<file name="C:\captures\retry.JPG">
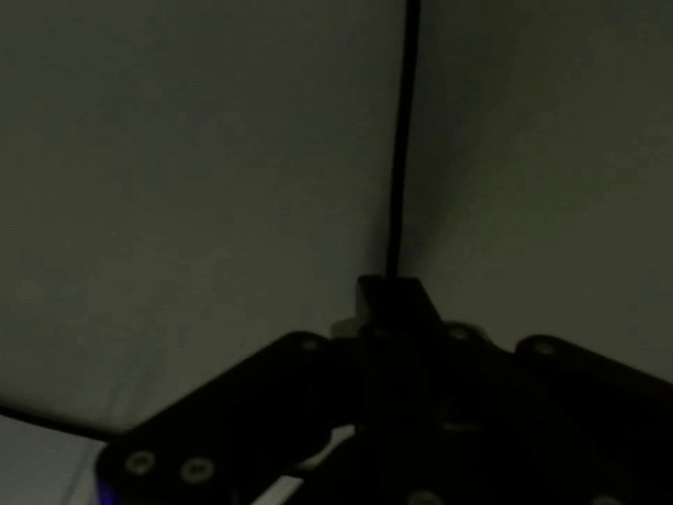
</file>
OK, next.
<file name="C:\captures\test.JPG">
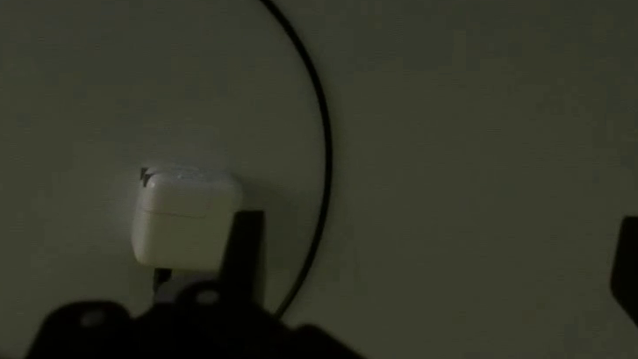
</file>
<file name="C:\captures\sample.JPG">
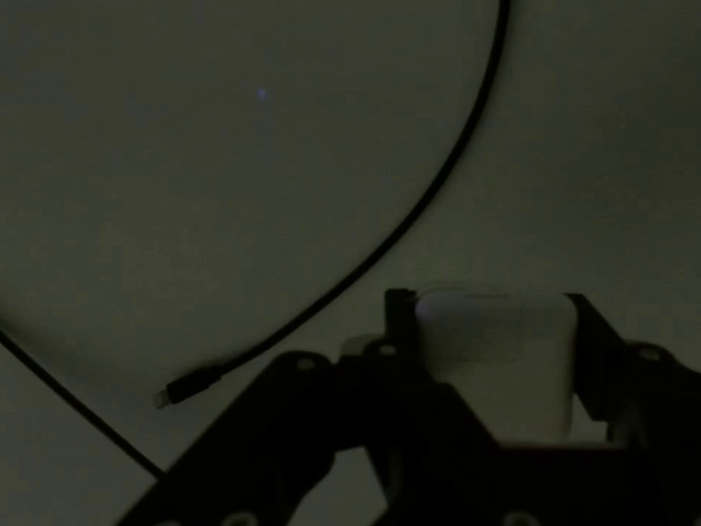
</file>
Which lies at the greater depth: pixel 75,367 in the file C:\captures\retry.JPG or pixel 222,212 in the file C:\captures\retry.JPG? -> Pixel 75,367 in the file C:\captures\retry.JPG.
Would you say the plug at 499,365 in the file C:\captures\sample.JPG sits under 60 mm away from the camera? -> Nope.
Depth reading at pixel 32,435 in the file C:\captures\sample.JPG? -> 217 mm.
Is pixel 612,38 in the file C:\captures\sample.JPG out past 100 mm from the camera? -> Yep.
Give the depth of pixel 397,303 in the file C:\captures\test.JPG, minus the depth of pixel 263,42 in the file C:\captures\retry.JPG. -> 239 mm.
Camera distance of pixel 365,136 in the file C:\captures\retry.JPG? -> 155 mm.
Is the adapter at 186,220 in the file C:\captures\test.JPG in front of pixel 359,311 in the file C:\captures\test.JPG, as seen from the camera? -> Yep.
